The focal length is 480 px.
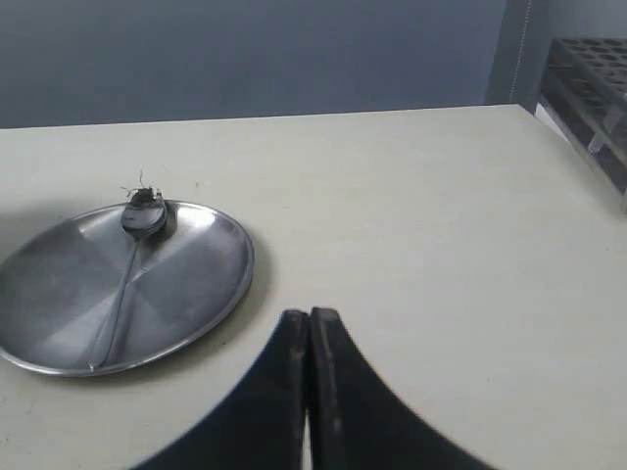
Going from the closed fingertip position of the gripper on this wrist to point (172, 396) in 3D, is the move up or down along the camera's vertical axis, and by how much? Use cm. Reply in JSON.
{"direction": "down", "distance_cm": 8.4}

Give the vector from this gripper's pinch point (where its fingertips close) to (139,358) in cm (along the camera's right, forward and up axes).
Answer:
(-11.1, 19.4, -6.1)

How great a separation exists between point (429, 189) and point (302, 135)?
0.637 feet

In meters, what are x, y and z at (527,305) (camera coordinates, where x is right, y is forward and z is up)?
(0.165, 0.373, -0.069)

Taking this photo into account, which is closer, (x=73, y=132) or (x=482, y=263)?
(x=482, y=263)

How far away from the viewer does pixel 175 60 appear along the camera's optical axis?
839 millimetres

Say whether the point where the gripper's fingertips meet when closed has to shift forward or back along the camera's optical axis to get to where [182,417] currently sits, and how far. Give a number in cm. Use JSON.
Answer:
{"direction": "forward", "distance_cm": 18.0}

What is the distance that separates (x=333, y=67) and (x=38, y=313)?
674 mm

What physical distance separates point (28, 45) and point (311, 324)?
0.88 metres

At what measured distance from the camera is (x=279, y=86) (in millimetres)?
891

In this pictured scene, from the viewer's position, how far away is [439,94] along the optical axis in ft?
3.12

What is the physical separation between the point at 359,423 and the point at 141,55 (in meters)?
0.87

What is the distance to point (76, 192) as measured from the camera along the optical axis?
518 mm

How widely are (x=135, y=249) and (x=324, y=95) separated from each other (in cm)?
58.5

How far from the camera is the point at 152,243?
1.407 feet

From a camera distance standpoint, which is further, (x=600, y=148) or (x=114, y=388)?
(x=600, y=148)

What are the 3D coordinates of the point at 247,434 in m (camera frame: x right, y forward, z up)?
(-0.009, 0.067, -0.030)

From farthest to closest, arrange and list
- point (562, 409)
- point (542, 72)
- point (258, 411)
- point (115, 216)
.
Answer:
1. point (542, 72)
2. point (115, 216)
3. point (562, 409)
4. point (258, 411)

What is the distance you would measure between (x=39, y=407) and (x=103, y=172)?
30.6 cm

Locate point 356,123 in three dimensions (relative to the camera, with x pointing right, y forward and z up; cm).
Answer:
(5.9, 65.1, 12.4)

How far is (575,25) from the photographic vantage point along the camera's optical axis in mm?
826

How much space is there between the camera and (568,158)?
562mm

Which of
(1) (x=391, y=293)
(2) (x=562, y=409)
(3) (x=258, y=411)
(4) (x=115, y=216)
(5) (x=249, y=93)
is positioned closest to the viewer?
(3) (x=258, y=411)

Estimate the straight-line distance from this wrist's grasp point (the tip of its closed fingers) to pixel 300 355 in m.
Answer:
0.03

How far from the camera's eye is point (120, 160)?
0.58 metres

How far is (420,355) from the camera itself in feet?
1.10

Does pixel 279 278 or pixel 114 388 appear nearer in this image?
pixel 114 388
